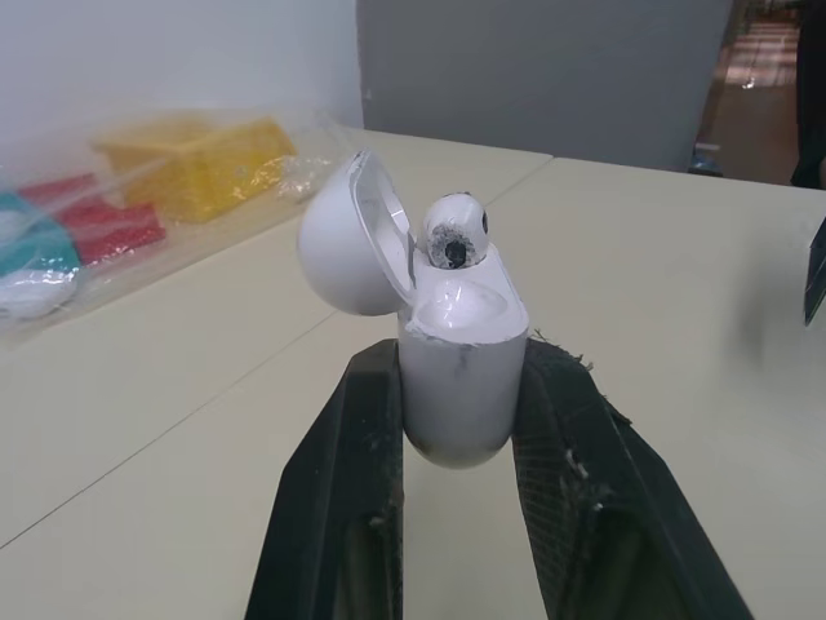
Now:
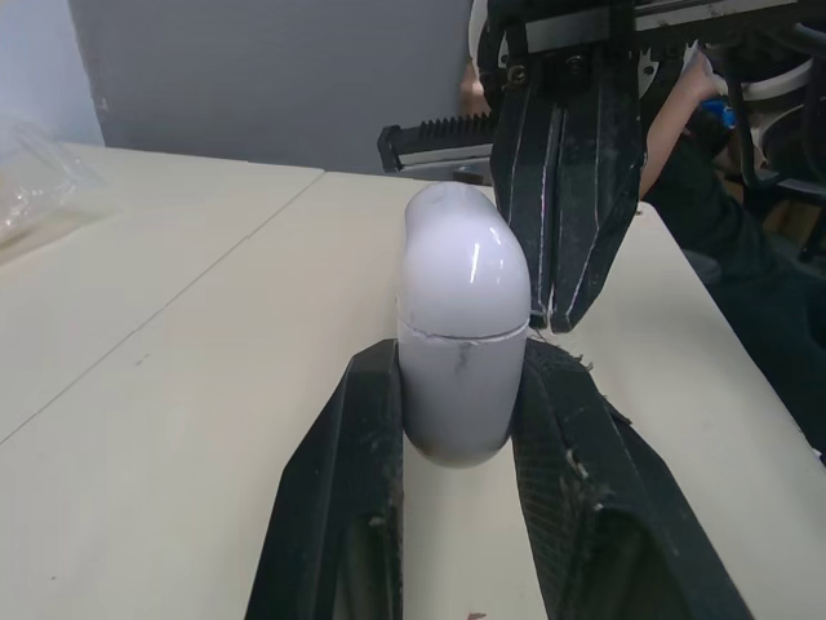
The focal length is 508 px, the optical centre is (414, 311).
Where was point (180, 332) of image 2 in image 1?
hidden
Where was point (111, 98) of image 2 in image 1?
[375, 89]
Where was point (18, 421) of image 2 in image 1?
[312, 323]
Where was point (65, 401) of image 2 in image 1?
[341, 314]
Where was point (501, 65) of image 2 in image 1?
moved
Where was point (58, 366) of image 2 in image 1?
hidden
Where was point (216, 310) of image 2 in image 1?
hidden
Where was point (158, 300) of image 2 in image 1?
hidden
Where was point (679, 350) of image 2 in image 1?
out of view
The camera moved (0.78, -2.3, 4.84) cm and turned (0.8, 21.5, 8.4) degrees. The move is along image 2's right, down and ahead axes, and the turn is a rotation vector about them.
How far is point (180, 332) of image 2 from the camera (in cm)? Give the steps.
Same point in image 1: hidden, so can't triangulate
Estimated depth ≈ 31.7 cm
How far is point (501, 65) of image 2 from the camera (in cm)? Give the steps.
Same point in image 1: it moved, so can't triangulate
Estimated depth ≈ 12.4 cm
